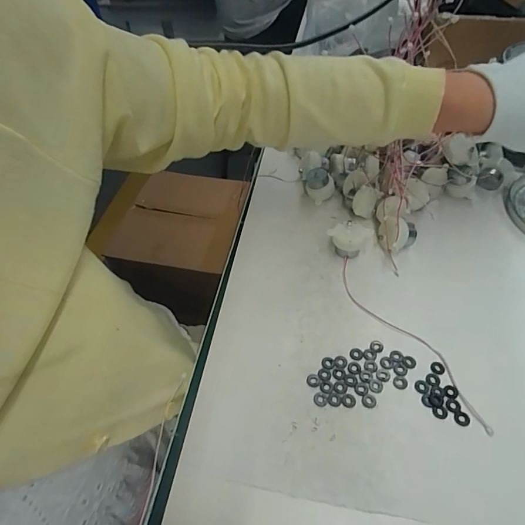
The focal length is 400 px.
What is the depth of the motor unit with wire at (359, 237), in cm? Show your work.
Edges: (357, 223), (489, 435)
True size: about 21.2 cm
Size in pixels = sqrt((489 - 357)^2 + (435 - 223)^2) = 250 px
Distance = focal length * true size / size in pixels = 400 * 21.2 / 250 = 33.9 cm
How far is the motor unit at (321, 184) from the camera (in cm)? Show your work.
Edges: (319, 167), (319, 204)
True size: about 4.3 cm
Size in pixels = 204 - 167 = 37 px
Distance = focal length * true size / size in pixels = 400 * 4.3 / 37 = 46.5 cm
